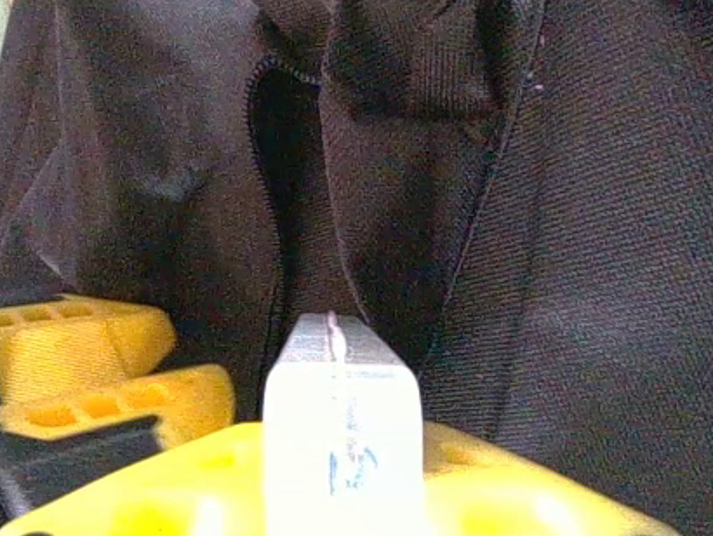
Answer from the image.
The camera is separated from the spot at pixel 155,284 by 23.8 cm.
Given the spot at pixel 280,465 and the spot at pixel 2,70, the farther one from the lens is the spot at pixel 2,70.
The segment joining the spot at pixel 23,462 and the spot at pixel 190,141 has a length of 11.0 cm.
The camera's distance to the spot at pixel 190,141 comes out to 21.6 cm.
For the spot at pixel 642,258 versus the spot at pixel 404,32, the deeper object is the spot at pixel 404,32.
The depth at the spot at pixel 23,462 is 14.4 cm.
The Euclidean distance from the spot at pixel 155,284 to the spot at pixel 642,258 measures 16.3 cm.
